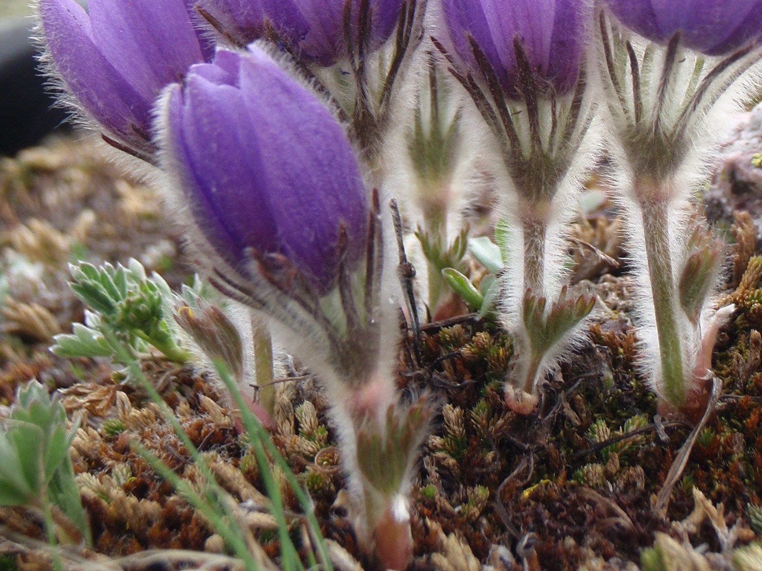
Measured across, the green sprout located at (121, 314) comes to 1.6 cm.
